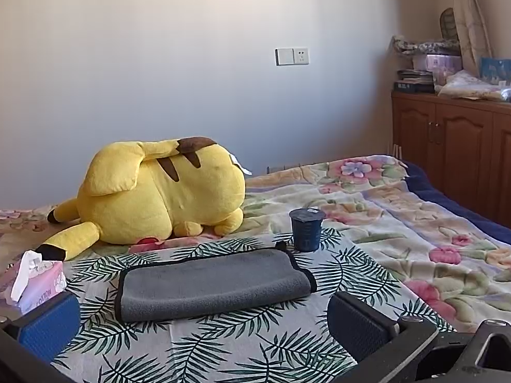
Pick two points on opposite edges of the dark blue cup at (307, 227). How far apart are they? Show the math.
Actual size ≈ 8.2 cm
Edge pixels: (307, 208), (307, 251)
Apparent size = 251 - 208 = 43 px
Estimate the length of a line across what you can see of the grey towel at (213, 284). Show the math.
Actual size ≈ 29.0 cm
Edge pixels: (116, 298), (307, 271)
Apparent size = √((307 - 116)² + (298 - 271)²) = 193 px
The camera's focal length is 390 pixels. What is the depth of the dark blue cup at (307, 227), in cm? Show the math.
Distance from the camera = focal length · actual size / apparent size = 390 · 8.2 / 43 = 74.4 cm
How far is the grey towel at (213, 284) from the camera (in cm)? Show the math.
Distance from the camera = focal length · actual size / apparent size = 390 · 29.0 / 193 = 58.6 cm
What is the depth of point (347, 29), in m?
1.777
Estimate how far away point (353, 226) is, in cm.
84.0
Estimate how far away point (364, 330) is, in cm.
10.5
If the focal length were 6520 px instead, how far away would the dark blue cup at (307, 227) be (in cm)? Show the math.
Distance from the camera = focal length · actual size / apparent size = 6520 · 8.2 / 43 = 1243.3 cm
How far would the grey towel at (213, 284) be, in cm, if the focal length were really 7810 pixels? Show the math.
Distance from the camera = focal length · actual size / apparent size = 7810 · 29.0 / 193 = 1173.5 cm
